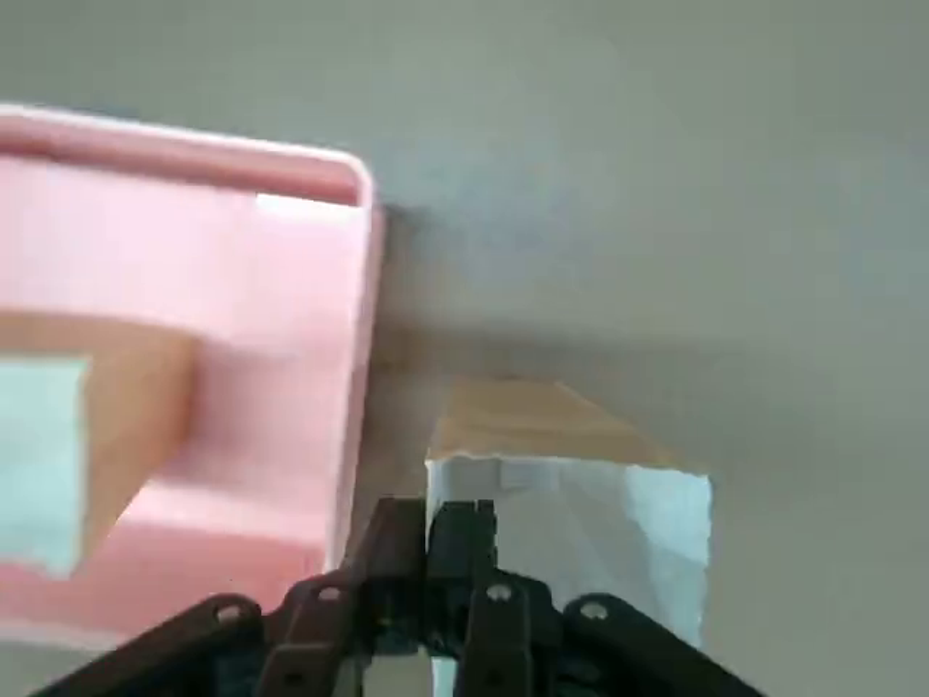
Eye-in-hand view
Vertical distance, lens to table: 0.335 metres.
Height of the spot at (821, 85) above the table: 0.000 metres.
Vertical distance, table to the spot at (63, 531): 0.137 metres.
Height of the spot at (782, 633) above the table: 0.000 metres.
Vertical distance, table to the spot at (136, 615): 0.084 metres.
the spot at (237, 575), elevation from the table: 0.041 metres.
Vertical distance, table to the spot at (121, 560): 0.045 metres.
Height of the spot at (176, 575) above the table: 0.050 metres.
